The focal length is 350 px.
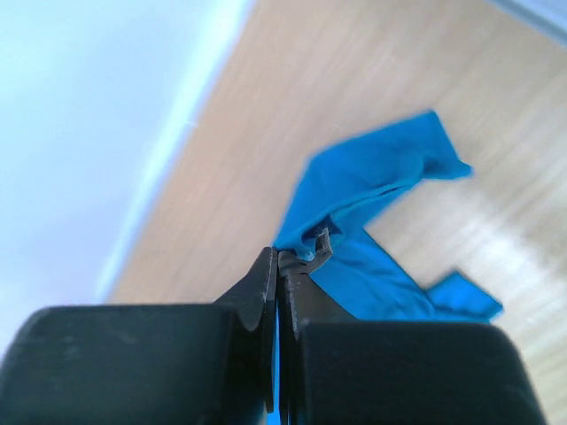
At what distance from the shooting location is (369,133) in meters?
0.42

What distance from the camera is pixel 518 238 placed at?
0.35 metres

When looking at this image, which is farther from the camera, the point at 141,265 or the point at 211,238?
the point at 141,265

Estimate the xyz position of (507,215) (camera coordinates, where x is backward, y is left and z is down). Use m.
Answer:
(-0.354, -0.229, 0.004)

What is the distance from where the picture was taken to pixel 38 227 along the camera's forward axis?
0.54m

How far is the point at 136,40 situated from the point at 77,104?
113 mm

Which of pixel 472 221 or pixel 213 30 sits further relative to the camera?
pixel 213 30

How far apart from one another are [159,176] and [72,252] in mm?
214

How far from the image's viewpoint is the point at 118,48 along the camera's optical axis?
1.400 feet

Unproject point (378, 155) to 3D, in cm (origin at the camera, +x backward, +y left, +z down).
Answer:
(-40.6, -11.0, -6.6)

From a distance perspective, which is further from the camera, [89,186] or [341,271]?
[89,186]

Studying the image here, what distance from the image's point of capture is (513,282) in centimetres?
35.9

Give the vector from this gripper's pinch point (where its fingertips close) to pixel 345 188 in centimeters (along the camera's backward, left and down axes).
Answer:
(-26.5, -7.5, -4.7)

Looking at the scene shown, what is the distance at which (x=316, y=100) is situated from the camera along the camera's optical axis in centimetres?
45.2

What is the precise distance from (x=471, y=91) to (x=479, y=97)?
0.01 m

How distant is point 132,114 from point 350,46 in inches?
12.75

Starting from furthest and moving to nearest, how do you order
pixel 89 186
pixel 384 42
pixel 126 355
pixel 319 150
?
1. pixel 89 186
2. pixel 319 150
3. pixel 384 42
4. pixel 126 355

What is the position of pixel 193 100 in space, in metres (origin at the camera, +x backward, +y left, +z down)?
(-0.568, 0.150, -0.183)

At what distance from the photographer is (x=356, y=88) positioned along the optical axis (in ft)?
1.38

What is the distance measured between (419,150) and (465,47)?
113mm

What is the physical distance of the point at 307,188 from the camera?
0.45m

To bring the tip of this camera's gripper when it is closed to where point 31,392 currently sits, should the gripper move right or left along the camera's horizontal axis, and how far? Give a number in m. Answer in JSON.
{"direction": "left", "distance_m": 0.019}

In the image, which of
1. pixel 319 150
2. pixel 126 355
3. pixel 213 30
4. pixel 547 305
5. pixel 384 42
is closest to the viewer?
pixel 126 355

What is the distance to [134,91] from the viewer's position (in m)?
0.49

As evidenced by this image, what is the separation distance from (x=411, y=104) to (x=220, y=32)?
0.31m

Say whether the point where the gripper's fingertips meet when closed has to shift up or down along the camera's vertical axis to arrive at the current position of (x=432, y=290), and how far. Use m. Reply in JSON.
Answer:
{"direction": "down", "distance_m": 0.074}

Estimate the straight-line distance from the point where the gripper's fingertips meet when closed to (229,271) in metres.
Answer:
0.45
